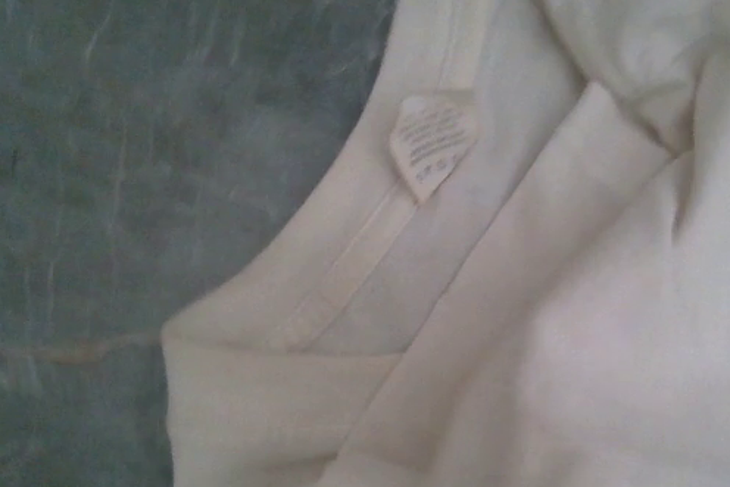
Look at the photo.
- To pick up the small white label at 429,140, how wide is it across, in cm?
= 2.6
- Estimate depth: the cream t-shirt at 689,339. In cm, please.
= 17.0
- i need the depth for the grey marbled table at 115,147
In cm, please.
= 16.3
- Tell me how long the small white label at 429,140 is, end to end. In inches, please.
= 1.4
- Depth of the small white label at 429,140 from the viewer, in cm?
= 18.1
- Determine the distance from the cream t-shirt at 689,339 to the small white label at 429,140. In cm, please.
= 9.9
